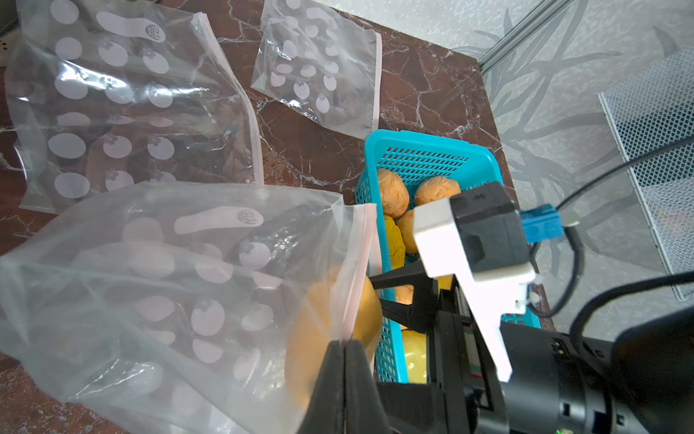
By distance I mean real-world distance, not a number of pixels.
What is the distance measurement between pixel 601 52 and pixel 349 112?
56.6 cm

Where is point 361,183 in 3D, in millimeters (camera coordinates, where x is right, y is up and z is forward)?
(23, 43, 350)

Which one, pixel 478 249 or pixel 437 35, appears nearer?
pixel 478 249

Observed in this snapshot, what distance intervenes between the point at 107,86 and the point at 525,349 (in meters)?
0.45

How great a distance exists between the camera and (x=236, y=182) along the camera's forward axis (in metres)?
0.32

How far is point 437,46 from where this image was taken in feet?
2.01

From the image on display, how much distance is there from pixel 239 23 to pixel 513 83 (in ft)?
2.28

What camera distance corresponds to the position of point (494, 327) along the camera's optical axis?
4.65 inches

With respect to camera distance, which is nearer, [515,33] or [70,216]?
[70,216]

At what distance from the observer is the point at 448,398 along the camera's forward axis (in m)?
0.12

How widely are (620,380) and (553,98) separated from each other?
0.70 m

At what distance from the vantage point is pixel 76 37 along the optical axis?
264 millimetres

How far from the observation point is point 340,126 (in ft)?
1.35

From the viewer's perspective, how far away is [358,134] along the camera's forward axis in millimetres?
423

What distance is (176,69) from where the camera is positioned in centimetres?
30.9

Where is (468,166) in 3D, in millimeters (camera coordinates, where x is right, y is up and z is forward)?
(214, 80, 424)

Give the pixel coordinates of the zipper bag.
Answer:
(168, 281)

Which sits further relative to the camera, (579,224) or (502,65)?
(502,65)
